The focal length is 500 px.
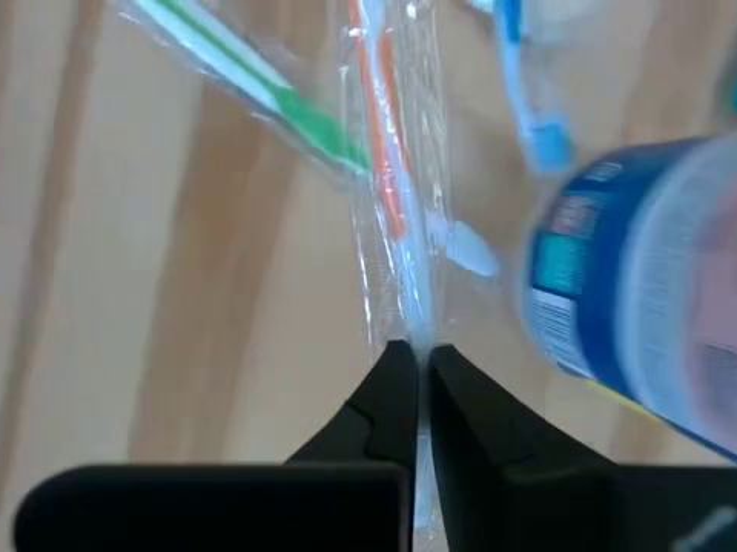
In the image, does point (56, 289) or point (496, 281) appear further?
point (496, 281)

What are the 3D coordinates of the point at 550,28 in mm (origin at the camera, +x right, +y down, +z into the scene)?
(76, -104, 207)

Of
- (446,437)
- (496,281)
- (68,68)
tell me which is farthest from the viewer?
(496,281)

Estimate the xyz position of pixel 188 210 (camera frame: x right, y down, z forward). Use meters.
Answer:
(-0.066, -0.024, 0.183)

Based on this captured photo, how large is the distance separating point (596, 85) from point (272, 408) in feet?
0.644

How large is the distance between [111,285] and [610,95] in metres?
0.221

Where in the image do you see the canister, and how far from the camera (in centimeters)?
(713, 292), 12.5 centimeters

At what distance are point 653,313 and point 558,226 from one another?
0.190ft

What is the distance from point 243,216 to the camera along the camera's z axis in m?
0.188

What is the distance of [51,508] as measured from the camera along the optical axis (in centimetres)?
3.6

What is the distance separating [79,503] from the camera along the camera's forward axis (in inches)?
1.40

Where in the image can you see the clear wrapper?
[413, 325]

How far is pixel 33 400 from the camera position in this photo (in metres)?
0.179

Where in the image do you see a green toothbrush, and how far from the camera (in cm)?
(251, 85), 18.1 cm

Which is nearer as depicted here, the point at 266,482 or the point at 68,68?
the point at 266,482

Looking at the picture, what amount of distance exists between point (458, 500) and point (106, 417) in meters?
0.158

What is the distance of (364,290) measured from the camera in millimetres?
204

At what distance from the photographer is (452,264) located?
0.684 feet

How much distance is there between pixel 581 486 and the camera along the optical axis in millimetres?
40

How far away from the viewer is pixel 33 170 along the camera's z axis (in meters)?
0.168
